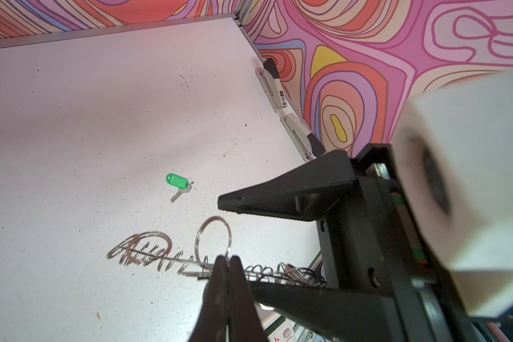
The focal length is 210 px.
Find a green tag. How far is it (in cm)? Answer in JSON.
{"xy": [174, 180], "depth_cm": 45.3}
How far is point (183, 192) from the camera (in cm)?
45.2
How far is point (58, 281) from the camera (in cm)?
32.5
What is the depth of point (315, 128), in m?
0.752
